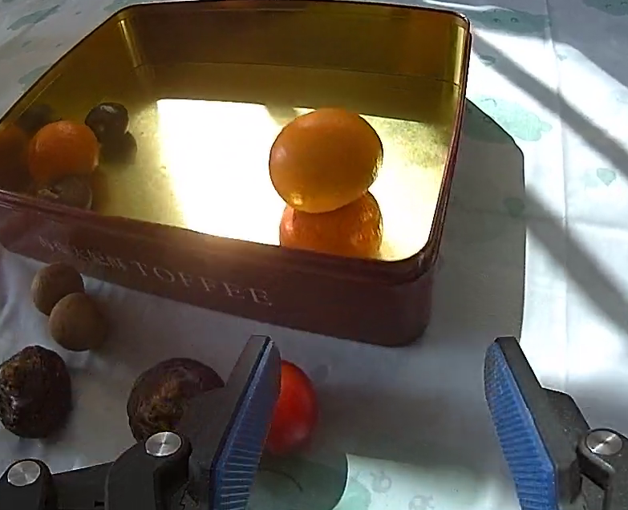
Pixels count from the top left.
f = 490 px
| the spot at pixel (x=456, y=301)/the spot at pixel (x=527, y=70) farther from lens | spot at pixel (x=527, y=70) |
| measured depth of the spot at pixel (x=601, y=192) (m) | 0.213 |
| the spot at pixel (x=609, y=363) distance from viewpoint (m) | 0.161 |
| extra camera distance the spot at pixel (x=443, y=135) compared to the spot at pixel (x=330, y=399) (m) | 0.076 |
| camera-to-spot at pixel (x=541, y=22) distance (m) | 0.322 |
